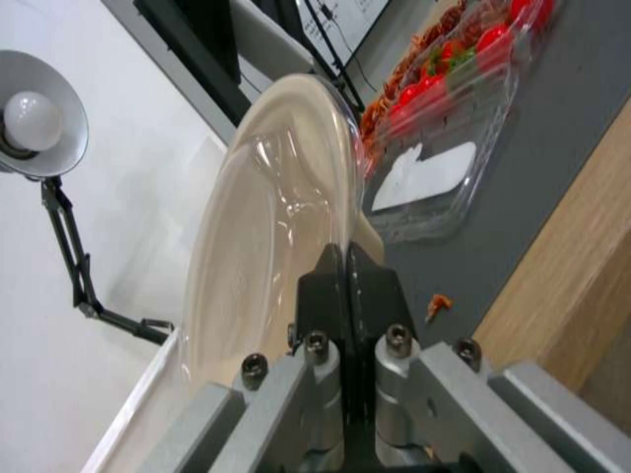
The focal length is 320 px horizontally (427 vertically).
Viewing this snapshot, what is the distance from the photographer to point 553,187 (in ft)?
0.511

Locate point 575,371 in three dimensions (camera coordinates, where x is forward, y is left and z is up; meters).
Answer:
(0.124, -0.103, -0.039)

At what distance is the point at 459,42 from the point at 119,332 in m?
0.773

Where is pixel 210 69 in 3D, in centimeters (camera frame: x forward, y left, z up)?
(69.9, 22.8, 28.0)

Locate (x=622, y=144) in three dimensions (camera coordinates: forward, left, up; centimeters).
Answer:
(13.9, -13.5, 3.1)

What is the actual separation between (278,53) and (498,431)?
1.339 meters

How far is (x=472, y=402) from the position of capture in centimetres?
7.0

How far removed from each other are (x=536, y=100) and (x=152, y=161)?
27.42 inches

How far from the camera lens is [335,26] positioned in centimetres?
250.0

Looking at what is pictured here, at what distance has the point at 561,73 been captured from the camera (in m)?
0.197

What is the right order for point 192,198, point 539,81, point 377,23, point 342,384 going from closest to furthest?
point 342,384 < point 539,81 < point 192,198 < point 377,23

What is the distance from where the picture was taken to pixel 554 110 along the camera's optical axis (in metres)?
0.185

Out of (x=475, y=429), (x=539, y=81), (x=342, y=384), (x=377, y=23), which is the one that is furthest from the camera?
(x=377, y=23)

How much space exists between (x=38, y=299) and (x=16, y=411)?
199mm

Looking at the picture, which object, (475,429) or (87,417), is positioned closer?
(475,429)

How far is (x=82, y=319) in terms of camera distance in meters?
0.700

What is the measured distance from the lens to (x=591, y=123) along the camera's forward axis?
157 mm

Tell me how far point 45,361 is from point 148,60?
0.542 m

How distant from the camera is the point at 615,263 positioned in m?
0.120

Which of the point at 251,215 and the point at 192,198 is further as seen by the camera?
the point at 192,198

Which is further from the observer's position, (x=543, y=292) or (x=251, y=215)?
(x=251, y=215)

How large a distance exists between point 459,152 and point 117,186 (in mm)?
694

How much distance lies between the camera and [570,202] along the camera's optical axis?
0.145 metres
